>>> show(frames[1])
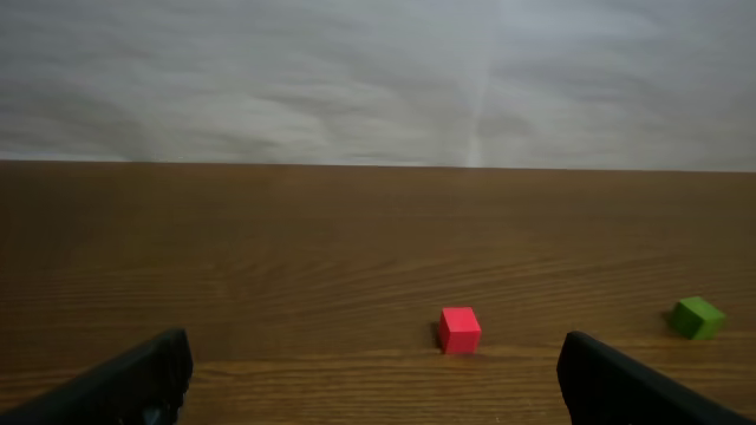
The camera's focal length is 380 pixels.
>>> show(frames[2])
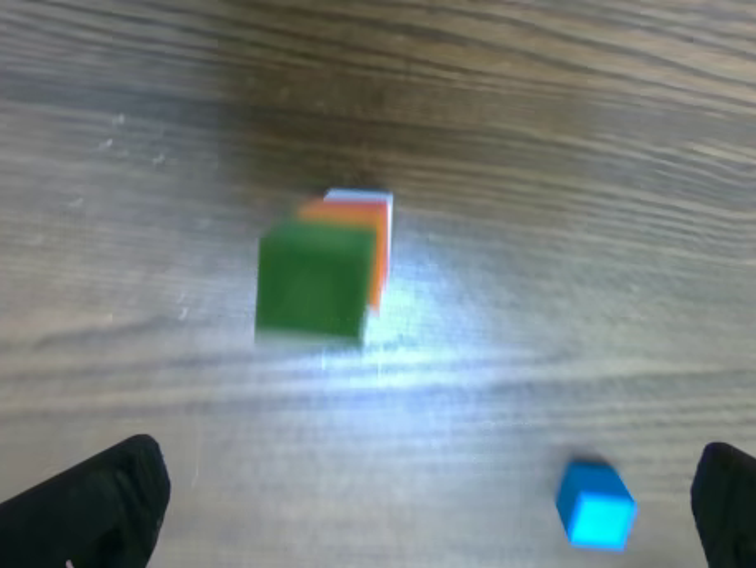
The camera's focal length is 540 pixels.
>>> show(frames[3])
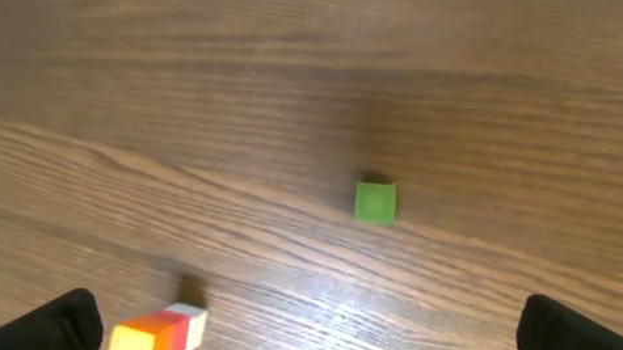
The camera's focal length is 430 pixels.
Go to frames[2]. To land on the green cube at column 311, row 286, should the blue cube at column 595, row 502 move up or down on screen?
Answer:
Up.
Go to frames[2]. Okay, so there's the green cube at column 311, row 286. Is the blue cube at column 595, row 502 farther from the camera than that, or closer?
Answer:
Farther.
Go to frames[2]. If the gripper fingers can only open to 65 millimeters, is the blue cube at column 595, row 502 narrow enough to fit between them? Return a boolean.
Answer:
True
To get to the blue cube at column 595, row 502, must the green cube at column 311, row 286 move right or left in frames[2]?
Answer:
Right.
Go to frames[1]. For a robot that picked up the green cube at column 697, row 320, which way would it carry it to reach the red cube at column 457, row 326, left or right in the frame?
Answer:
Left.
